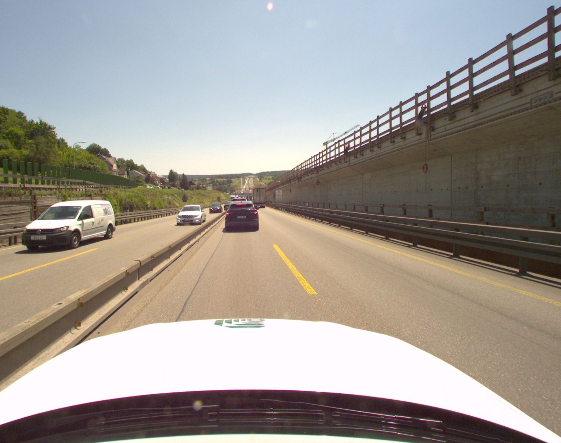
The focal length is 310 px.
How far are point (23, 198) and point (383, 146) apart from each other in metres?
19.3

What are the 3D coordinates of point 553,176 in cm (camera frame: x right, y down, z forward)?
(781, -136, 1032)

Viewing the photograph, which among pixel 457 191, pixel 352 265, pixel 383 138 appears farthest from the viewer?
pixel 383 138

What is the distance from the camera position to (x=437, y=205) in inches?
519

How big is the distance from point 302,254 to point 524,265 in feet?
16.6

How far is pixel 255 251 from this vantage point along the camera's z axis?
9632 millimetres

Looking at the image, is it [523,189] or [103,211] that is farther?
[103,211]

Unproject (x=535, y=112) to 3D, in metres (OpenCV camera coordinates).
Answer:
(6.97, -3.03, 9.64)

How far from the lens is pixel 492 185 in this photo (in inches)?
493

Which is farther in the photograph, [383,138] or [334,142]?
[334,142]

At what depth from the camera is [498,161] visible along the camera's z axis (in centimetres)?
1214

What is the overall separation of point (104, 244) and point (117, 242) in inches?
23.4

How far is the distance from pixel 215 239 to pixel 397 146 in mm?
10678

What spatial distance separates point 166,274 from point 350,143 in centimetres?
1980

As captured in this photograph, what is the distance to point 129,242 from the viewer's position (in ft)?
39.4

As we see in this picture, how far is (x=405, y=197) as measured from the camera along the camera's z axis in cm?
1853

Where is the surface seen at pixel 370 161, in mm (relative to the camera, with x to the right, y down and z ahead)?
(5498, -3793, 20501)

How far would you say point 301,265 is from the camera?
24.6 feet

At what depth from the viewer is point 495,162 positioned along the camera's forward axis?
12.3 meters

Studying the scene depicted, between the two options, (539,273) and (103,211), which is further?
(103,211)

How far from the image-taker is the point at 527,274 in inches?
277

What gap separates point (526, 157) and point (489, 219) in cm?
261

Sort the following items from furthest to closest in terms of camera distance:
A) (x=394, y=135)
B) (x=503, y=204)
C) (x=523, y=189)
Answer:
(x=394, y=135), (x=503, y=204), (x=523, y=189)
